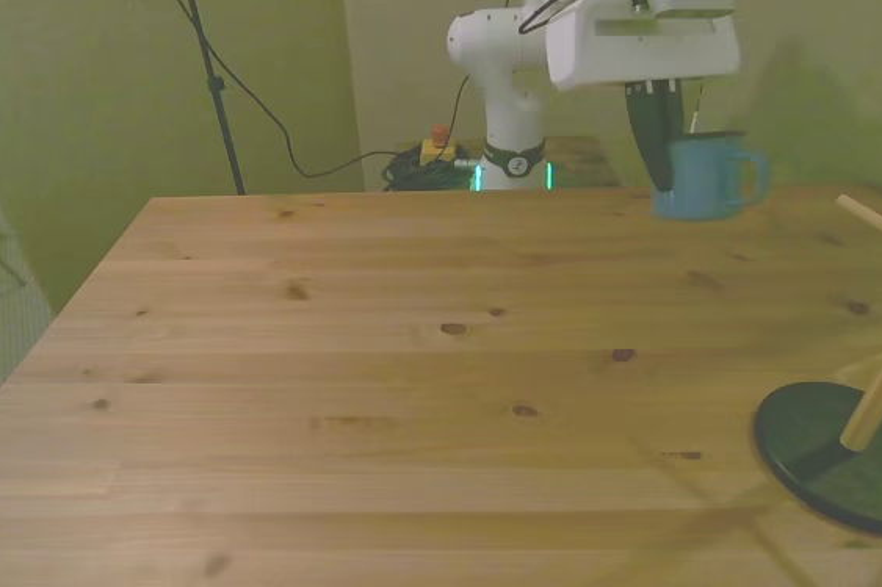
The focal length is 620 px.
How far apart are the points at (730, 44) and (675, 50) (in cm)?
6.9
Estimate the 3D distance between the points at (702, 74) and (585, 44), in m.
0.154
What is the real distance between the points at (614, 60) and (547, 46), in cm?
5.9
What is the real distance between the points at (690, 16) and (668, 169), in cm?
14.6
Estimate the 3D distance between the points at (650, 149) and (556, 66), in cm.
11.9
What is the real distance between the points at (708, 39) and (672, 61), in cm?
5.1
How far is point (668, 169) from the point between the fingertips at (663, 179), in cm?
1.4
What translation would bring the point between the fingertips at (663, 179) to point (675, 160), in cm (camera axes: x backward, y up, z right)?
0.8, 1.6, 0.8
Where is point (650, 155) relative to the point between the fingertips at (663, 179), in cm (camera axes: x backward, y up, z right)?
0.6, 2.1, -1.4
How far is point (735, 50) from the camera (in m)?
0.587
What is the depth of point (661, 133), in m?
0.559
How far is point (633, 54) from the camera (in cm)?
54.1
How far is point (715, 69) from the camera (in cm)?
58.0
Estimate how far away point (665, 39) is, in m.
0.556
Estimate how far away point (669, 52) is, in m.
0.557
